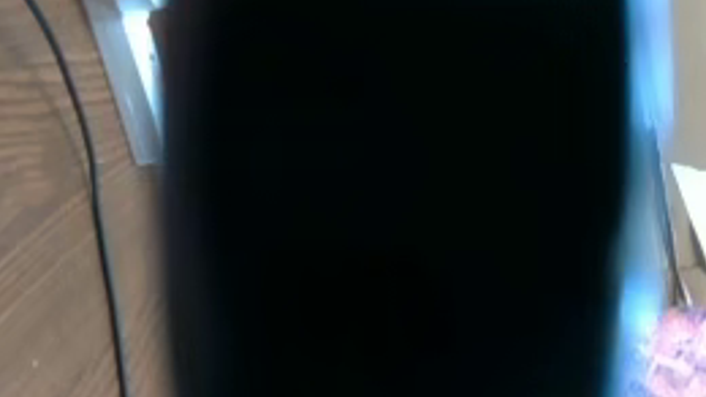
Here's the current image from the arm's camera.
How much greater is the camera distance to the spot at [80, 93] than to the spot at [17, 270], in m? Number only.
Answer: 0.124
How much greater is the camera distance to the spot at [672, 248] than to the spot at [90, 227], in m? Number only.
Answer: 0.541
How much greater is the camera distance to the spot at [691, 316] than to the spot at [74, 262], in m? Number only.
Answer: 0.593
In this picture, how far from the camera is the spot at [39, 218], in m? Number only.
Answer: 0.465
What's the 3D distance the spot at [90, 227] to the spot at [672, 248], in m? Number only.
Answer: 0.768
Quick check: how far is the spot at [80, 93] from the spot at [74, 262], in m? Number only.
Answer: 0.119
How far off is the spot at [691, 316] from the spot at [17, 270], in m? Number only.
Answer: 0.884
